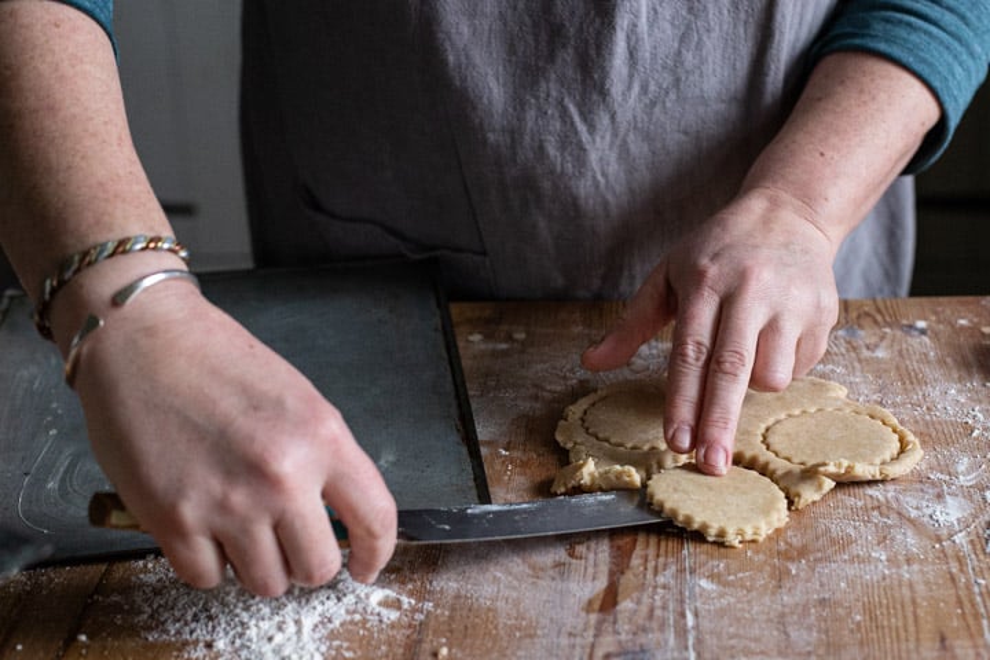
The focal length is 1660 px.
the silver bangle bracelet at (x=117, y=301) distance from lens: 732 mm
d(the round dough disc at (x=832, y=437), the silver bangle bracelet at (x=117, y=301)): 373 mm
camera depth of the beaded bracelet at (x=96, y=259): 742 mm
